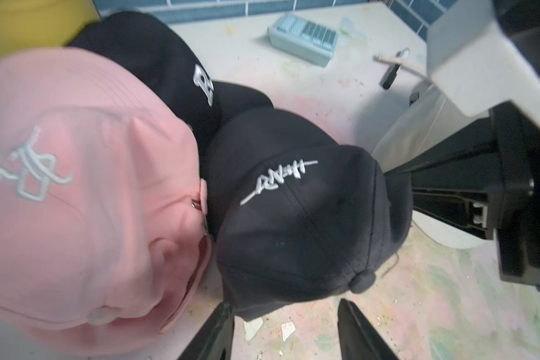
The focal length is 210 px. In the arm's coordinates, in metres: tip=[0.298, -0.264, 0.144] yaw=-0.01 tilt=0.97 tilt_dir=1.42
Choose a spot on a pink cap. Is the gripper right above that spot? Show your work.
Pink cap: at (87, 178)
Going straight down, the gripper lands at: (256, 305)
Error right in the picture ≈ -0.120 m
Error up in the picture ≈ 0.066 m
Picture right, in the arm's axes = (cos(yaw), sin(yaw)) = (cos(-0.01), sin(-0.01)) = (1.000, -0.010)
Picture up, in the arm's axes = (-sin(yaw), cos(yaw)) = (0.010, 1.000)
Move = error right · picture right + error up · picture up = -0.120 · (1.000, -0.010) + 0.066 · (0.010, 1.000) = (-0.119, 0.067) m
New position = tip + move = (0.298, -0.264) + (-0.119, 0.067) = (0.179, -0.197) m
Length of the move = √((-0.119)² + 0.067²) = 0.137 m
Lined up (within 0.02 m)? 0.137 ≥ 0.02, so no
